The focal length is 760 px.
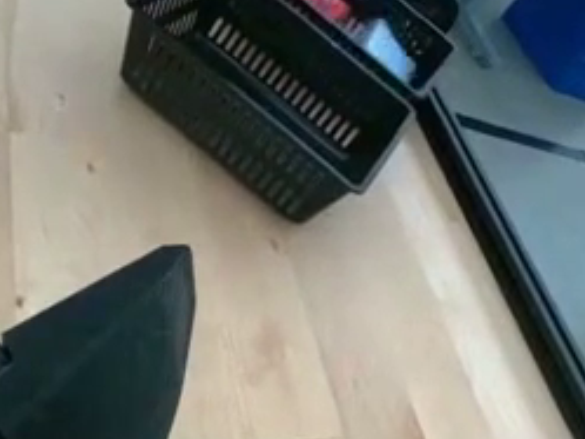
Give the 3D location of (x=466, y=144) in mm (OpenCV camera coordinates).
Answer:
(128, -55, 547)

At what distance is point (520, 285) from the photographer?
18.76 inches

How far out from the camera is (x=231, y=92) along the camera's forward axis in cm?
38.2

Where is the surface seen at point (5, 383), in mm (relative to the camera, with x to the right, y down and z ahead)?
(-24, 14, 68)

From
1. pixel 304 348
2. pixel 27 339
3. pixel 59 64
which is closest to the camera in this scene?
pixel 27 339

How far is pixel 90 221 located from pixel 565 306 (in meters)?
2.028

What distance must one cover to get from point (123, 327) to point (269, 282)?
301 mm

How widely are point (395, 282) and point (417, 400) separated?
73mm

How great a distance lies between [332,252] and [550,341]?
5.77 inches

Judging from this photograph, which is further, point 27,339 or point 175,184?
point 175,184

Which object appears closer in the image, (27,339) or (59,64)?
(27,339)

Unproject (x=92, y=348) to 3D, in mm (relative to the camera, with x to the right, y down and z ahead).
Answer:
(-19, 12, 75)

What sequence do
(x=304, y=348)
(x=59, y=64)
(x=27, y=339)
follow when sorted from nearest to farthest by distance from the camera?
(x=27, y=339), (x=304, y=348), (x=59, y=64)

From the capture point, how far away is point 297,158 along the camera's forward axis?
0.385 m

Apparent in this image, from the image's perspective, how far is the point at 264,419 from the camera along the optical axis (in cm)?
33.1

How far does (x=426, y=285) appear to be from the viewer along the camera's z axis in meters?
0.448

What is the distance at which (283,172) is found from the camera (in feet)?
1.294

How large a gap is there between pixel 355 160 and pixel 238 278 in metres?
0.130

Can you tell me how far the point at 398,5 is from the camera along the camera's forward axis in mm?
558

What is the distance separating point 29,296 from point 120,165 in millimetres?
92

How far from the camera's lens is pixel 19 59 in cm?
38.8

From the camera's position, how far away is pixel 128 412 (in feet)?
0.278
